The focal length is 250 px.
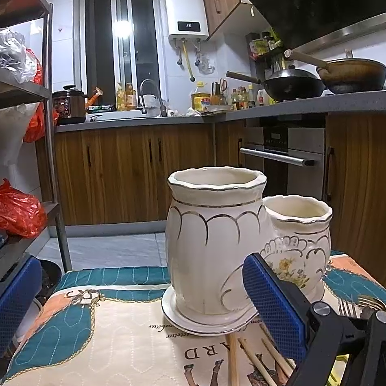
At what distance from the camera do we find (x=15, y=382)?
0.401 feet

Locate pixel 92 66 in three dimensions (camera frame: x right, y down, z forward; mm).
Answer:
(-879, -1178, 1961)

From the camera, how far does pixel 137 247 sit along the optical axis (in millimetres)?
1521

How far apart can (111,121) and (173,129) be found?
0.403 m

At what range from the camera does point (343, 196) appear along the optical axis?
60.3cm

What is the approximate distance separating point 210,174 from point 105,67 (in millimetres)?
2227

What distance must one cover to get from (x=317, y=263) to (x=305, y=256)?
0.019m

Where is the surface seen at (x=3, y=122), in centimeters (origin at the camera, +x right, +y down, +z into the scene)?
(-71.2, -27.7, 73.1)

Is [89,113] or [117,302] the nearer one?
[117,302]

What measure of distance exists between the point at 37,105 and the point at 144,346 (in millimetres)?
947

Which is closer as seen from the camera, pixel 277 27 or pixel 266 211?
pixel 266 211

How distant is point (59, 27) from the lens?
156.3 cm

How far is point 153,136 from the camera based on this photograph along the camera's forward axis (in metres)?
1.571

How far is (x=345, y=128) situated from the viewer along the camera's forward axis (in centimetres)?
56.6

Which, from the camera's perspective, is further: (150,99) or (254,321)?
(150,99)

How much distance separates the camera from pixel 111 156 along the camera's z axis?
1.538 m

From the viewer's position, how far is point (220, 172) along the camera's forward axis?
246mm
